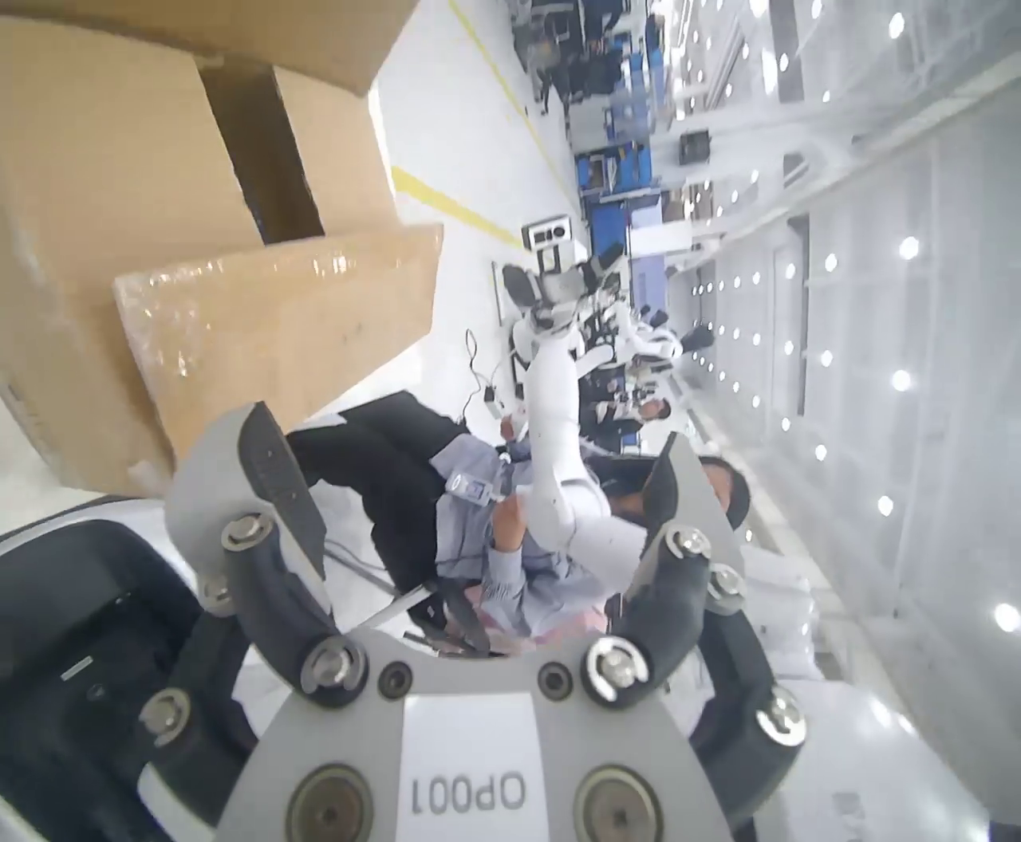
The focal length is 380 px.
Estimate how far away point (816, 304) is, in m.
6.208
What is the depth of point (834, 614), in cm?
522.3
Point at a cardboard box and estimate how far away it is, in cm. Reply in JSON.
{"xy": [285, 325], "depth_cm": 24.9}
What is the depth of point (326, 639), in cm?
6.3
